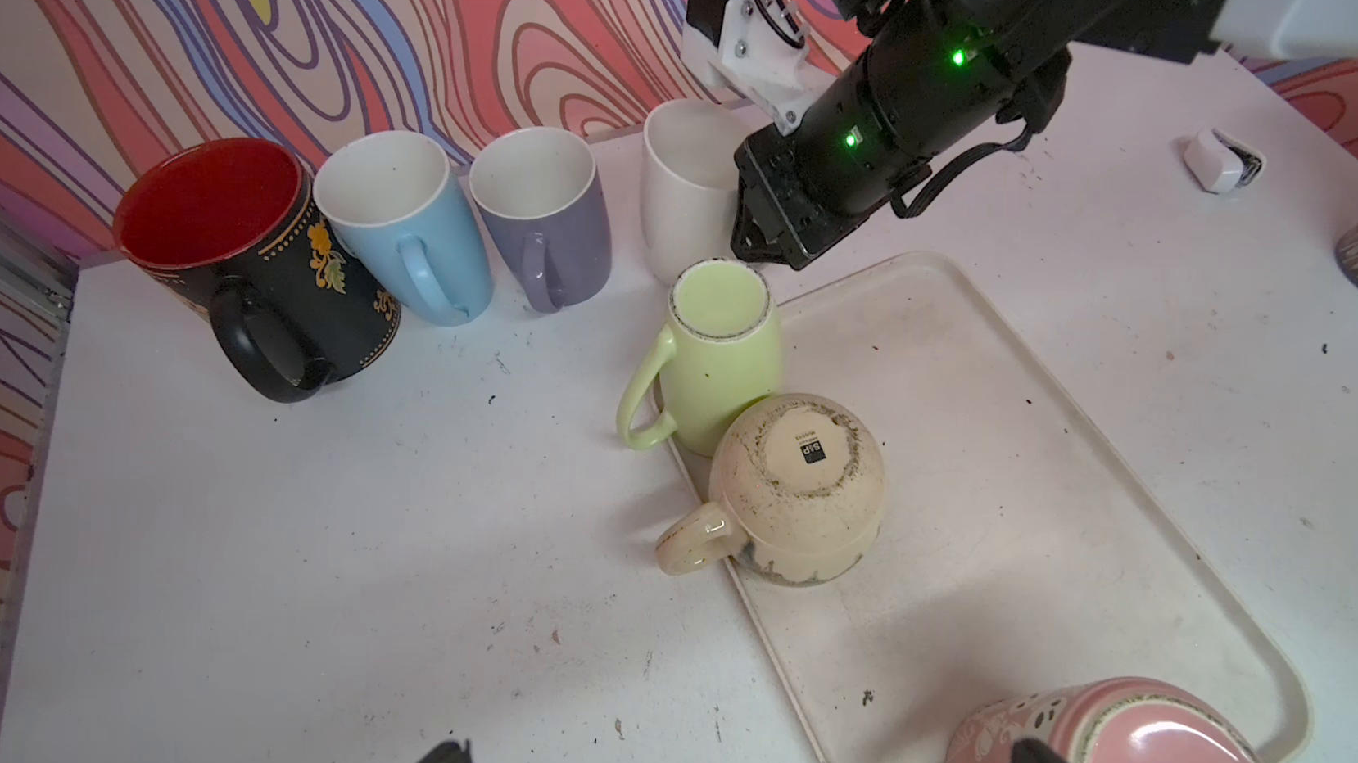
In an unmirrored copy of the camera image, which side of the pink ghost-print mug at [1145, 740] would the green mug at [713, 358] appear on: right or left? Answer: left
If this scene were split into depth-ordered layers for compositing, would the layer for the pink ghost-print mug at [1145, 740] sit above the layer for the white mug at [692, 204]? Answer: yes
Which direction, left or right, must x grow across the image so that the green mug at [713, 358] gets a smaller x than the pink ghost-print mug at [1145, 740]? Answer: right
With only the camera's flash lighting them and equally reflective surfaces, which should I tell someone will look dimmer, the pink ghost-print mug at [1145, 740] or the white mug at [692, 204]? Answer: the white mug
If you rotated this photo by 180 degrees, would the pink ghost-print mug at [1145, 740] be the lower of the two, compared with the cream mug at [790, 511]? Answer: no
